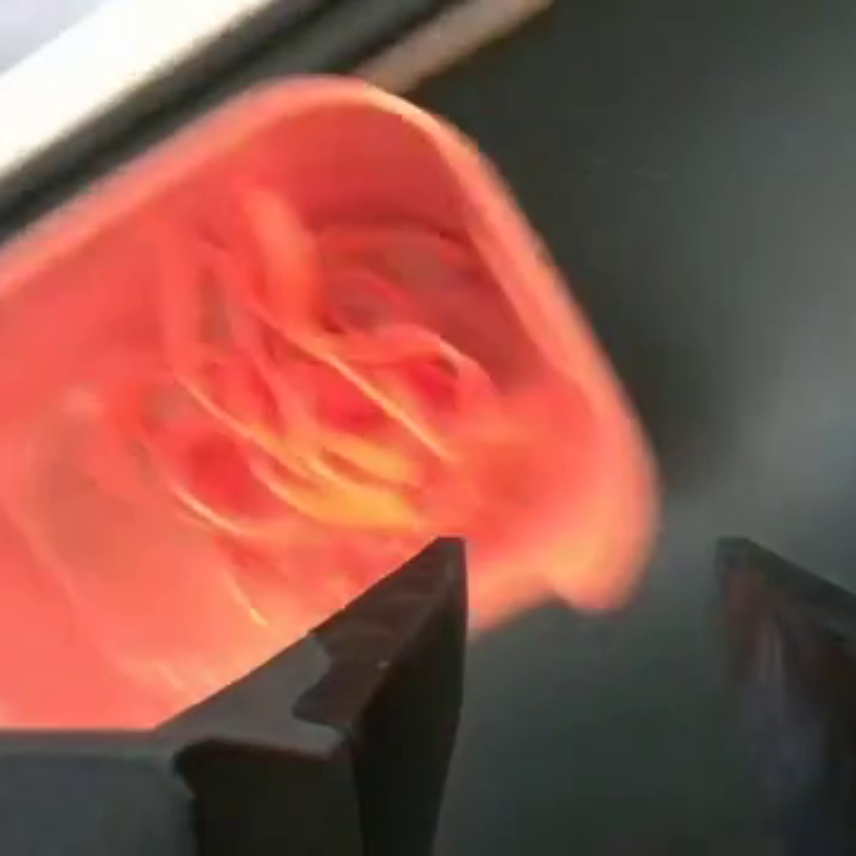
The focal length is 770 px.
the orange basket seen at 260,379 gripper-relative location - 2.8in left, 0.3in up, 2.8in forward
